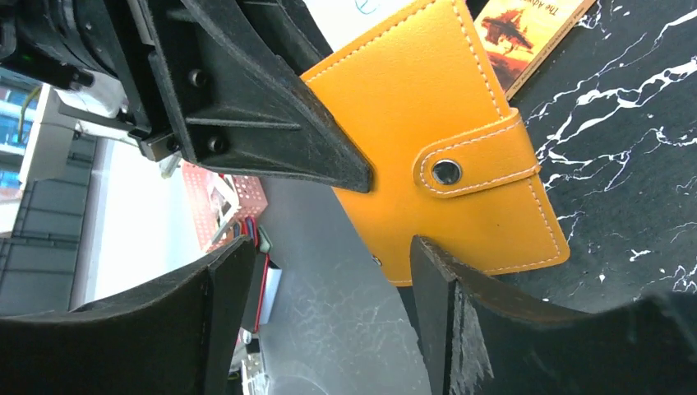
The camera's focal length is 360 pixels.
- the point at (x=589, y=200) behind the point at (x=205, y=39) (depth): 0.206 metres
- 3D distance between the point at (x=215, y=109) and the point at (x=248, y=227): 0.652 metres
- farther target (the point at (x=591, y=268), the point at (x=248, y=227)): The point at (x=248, y=227)
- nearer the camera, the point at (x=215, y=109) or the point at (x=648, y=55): The point at (x=215, y=109)
